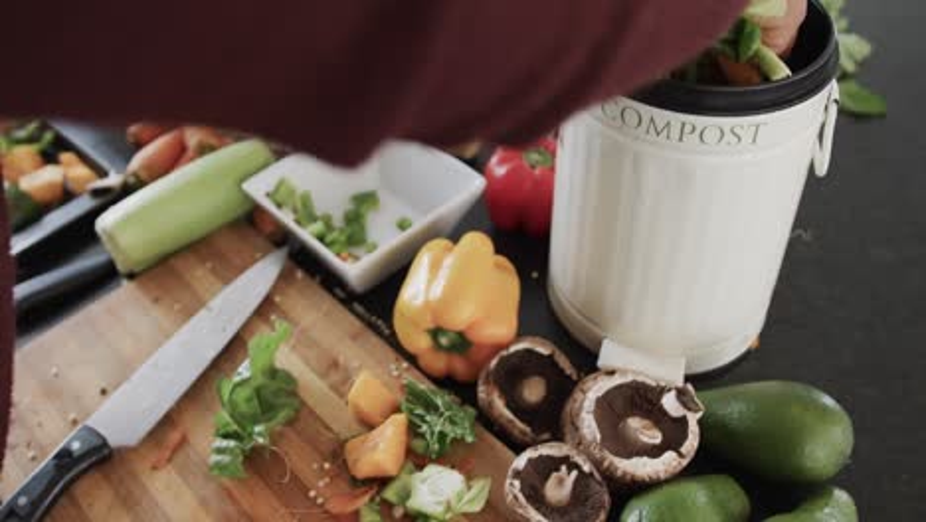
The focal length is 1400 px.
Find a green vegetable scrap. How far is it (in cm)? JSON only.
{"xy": [252, 404], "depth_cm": 84.8}
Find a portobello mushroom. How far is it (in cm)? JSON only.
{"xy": [634, 426], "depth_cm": 80.2}
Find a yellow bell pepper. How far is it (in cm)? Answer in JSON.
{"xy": [458, 307], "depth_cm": 85.5}
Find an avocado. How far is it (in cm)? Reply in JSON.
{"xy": [778, 430], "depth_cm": 79.6}
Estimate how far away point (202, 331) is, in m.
0.896
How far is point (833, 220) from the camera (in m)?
0.963
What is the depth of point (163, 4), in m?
0.513
